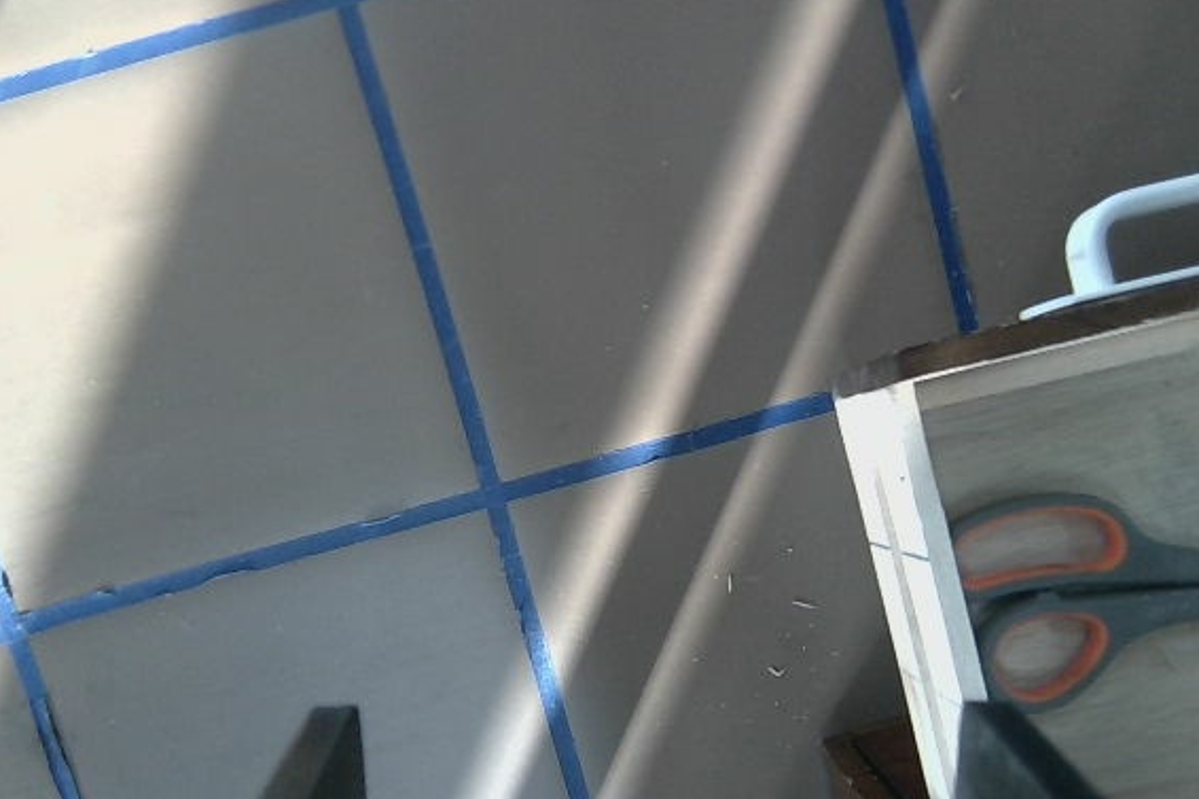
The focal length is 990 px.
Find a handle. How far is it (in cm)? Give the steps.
Position in the image: (1041, 541)
Endpoints: (1084, 496), (1091, 584)
Size in the image = √((1091 − 1084)² + (584 − 496)²) = 88 px
Physical size ≈ 3.1 cm
Depth = focal length × physical size / size in the image = 990 × 3.1 / 88 = 34.9 cm
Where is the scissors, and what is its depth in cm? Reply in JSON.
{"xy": [1068, 583], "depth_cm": 35.3}
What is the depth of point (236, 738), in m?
0.472
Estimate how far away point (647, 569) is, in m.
0.469
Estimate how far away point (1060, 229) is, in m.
0.459
